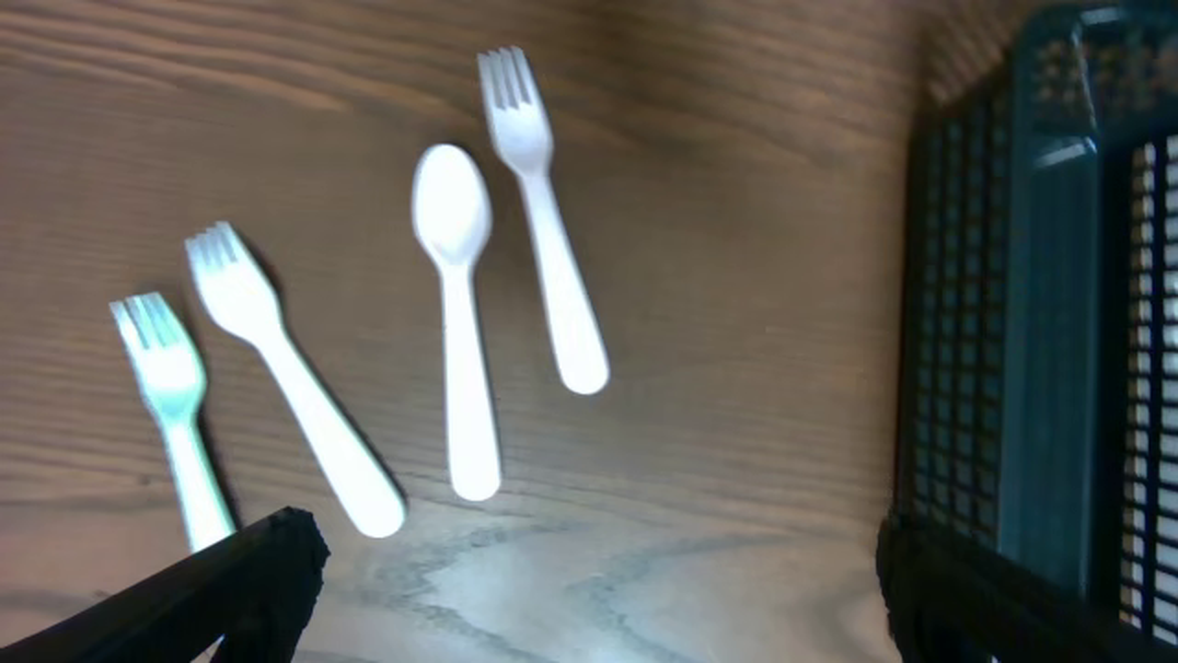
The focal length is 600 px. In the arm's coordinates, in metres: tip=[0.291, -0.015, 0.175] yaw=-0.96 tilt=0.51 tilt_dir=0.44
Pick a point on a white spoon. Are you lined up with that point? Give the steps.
White spoon: pixel (451, 203)
Spot straight below the gripper: (552, 420)
Gap right in the picture ≈ -0.047 m
Gap up in the picture ≈ 0.099 m
Picture right, in the arm's axes = (cos(yaw), sin(yaw)) = (cos(-0.96), sin(-0.96)) = (0.574, -0.819)
Picture up, in the arm's axes = (-sin(yaw), cos(yaw)) = (0.819, 0.574)
Move = gap right × picture right + gap up × picture up = -0.047 × (0.574, -0.819) + 0.099 × (0.819, 0.574) = (0.054, 0.095) m
Goal = tip + move = (0.291, -0.015) + (0.054, 0.095) = (0.345, 0.080) m
Length of the move = √(0.054² + 0.095²) = 0.109 m
Lined up (within 0.02 m)? 0.109 ≥ 0.02, so no
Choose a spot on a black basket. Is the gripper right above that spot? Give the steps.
Black basket: pixel (1037, 463)
Spot straight below the gripper: (552, 420)
Gap right in the picture ≈ 0.241 m
Gap up in the picture ≈ -0.021 m
Picture right, in the arm's axes = (cos(yaw), sin(yaw)) = (cos(-0.96), sin(-0.96)) = (0.574, -0.819)
Picture up, in the arm's axes = (-sin(yaw), cos(yaw)) = (0.819, 0.574)
Move = gap right × picture right + gap up × picture up = 0.241 × (0.574, -0.819) + (-0.021) × (0.819, 0.574) = (0.121, -0.209) m
Goal = tip + move = (0.291, -0.015) + (0.121, -0.209) = (0.412, -0.224) m
Length of the move = √(0.121² + (-0.209)²) = 0.241 m
Lined up (within 0.02 m)? 0.241 ≥ 0.02, so no
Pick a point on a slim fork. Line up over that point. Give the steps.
Slim fork: pixel (518, 118)
Spot straight below the gripper: (552, 420)
Gap right in the picture ≈ -0.018 m
Gap up in the picture ≈ 0.140 m
Picture right, in the arm's axes = (cos(yaw), sin(yaw)) = (cos(-0.96), sin(-0.96)) = (0.574, -0.819)
Picture up, in the arm's axes = (-sin(yaw), cos(yaw)) = (0.819, 0.574)
Move = gap right × picture right + gap up × picture up = -0.018 × (0.574, -0.819) + 0.140 × (0.819, 0.574) = (0.104, 0.095) m
Goal = tip + move = (0.291, -0.015) + (0.104, 0.095) = (0.395, 0.080) m
Length of the move = √(0.104² + 0.095²) = 0.141 m
Lined up already (within 0.02 m)? 0.141 ≥ 0.02, so no
